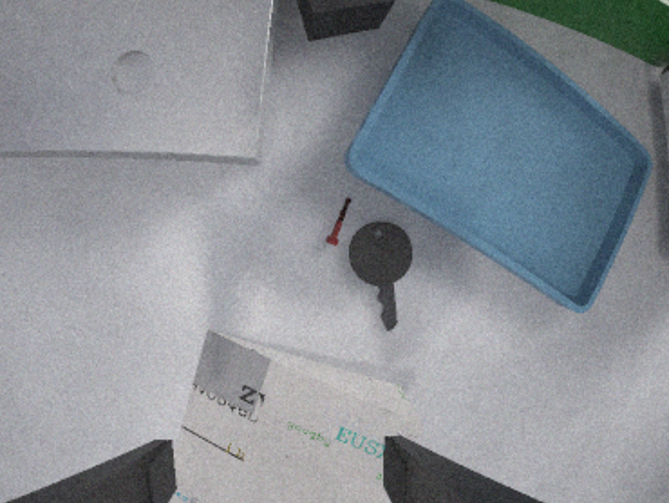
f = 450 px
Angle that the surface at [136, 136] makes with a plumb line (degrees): 90
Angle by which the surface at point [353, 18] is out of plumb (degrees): 0
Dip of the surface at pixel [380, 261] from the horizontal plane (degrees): 0
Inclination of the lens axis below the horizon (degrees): 80
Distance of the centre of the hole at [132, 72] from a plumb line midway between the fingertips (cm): 14
